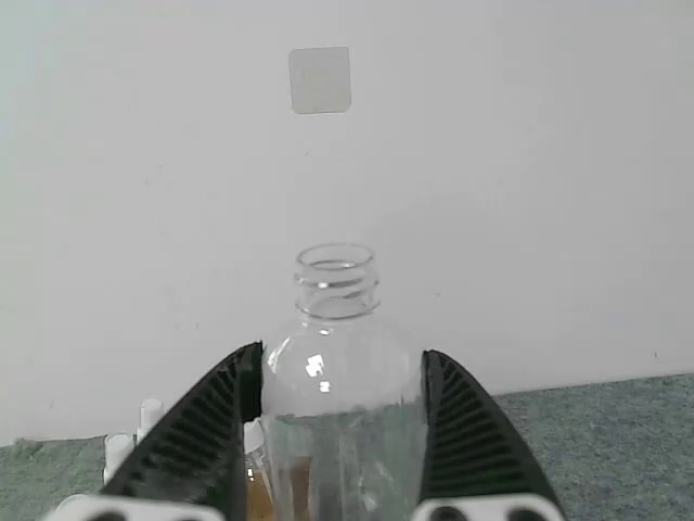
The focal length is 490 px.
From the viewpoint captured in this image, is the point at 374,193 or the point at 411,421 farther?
the point at 374,193

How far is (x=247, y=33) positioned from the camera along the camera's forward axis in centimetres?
48.0

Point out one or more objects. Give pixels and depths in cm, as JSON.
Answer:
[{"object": "small square plate", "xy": [321, 79], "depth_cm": 49.9}, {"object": "pale wall", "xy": [521, 164], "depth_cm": 53.9}]

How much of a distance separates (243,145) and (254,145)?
0.011m

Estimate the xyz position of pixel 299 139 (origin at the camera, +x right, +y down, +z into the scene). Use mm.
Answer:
(-61, -129, 518)

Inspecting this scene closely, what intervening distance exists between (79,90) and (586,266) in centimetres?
58.6

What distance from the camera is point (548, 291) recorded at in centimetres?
59.6

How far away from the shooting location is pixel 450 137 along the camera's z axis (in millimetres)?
526

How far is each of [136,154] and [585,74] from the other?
47.6cm

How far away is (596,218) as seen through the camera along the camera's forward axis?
0.565m

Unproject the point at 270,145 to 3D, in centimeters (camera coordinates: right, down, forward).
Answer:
(-9.2, -12.3, 51.9)

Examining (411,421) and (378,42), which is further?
(378,42)

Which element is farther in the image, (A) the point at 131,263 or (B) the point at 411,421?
(A) the point at 131,263

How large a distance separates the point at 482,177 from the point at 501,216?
0.052 m

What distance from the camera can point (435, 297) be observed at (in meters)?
0.594

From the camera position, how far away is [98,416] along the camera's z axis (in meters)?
0.637

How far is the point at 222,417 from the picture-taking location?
10.2 centimetres

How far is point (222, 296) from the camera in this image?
58.2 centimetres
